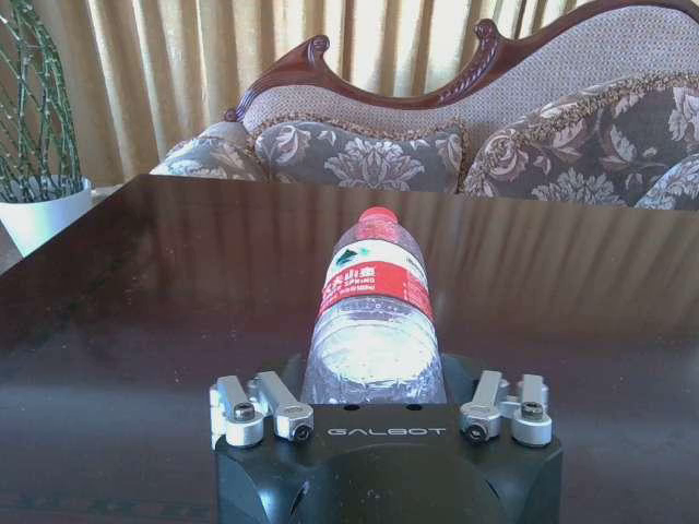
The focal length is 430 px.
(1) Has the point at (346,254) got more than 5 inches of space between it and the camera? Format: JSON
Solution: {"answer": true}
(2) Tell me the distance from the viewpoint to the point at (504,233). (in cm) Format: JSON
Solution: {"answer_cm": 41.1}
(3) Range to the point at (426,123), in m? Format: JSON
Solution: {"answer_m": 1.492}
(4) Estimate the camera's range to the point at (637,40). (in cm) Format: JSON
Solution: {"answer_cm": 137.8}
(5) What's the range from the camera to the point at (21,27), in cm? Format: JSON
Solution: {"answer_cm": 136.4}
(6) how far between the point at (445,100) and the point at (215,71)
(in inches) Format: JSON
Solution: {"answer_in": 45.3}
